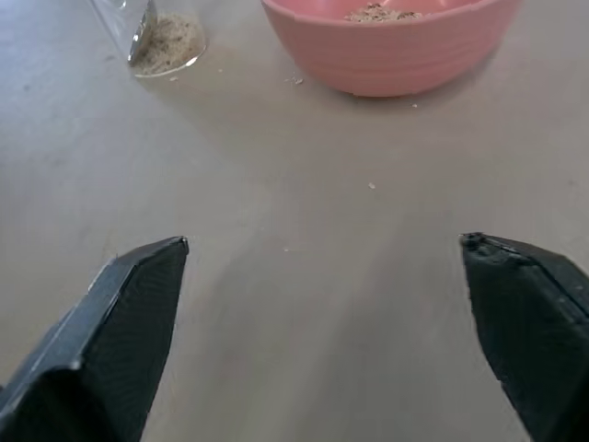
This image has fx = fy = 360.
(1) How far is the surface at (x=190, y=47) from me, looking through this camera in inches? Roughly is fine.
Solution: 11 inches
(2) Compared with the surface at (x=522, y=150), is the surface at (x=544, y=273) closer to the camera? Yes or no?
Solution: Yes
(3) Which is more close to camera, the surface at (x=125, y=215) or the surface at (x=255, y=99)?
Solution: The surface at (x=125, y=215)
(4) What's the depth to the surface at (x=332, y=325) in inches? Roughly is fine.
Solution: 5 inches
(5) what is distance of the surface at (x=166, y=152) to the camera
In inches, please. Roughly is fine.
Solution: 8 inches
